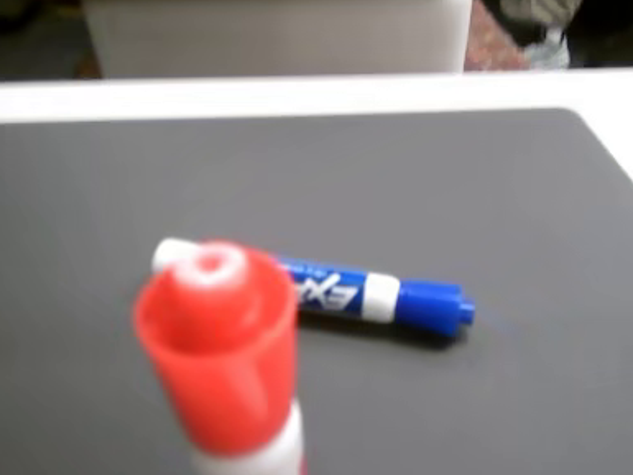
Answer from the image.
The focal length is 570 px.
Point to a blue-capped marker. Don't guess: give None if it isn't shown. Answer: x=365, y=298
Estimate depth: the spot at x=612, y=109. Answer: ~29.9 centimetres
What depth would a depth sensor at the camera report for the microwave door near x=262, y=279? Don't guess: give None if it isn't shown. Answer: None
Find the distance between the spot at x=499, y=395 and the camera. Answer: ~18.2 centimetres
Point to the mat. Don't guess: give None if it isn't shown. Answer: x=587, y=355
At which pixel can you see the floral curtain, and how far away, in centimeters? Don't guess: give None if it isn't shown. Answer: None
